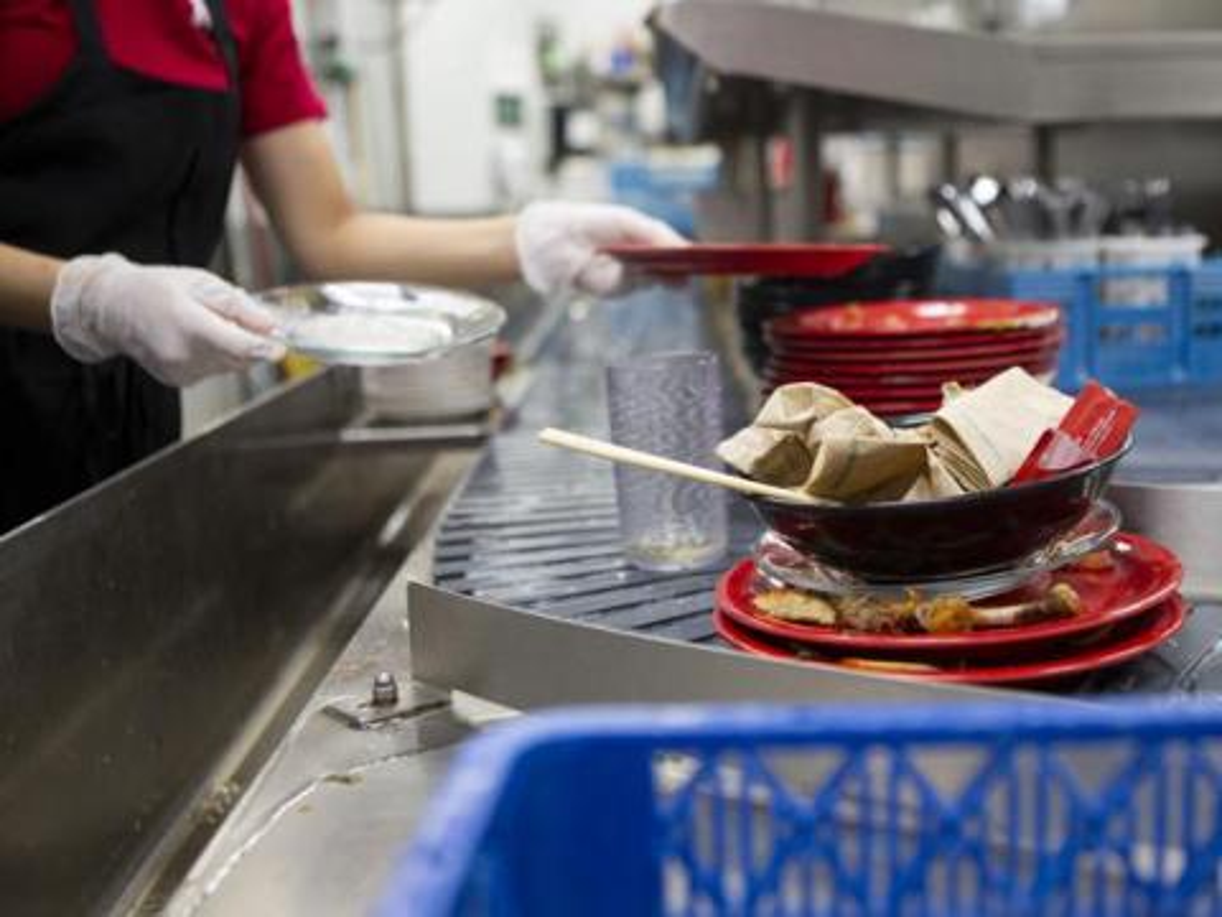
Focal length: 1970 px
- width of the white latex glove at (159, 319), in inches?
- For the white latex glove at (159, 319), the width is 3.2 in.
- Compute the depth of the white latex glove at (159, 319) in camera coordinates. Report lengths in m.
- The z-distance from the camera to the white latex glove at (159, 319) is 1.559 m.
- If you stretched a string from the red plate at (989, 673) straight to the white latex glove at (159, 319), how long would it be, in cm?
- The distance from the red plate at (989, 673) to the white latex glove at (159, 319) is 78.9 cm.
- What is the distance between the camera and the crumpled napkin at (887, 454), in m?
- In camera coordinates, the crumpled napkin at (887, 454) has a depth of 1.085 m.
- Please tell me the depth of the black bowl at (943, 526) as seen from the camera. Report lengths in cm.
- The z-distance from the camera to the black bowl at (943, 526) is 109.1 cm.
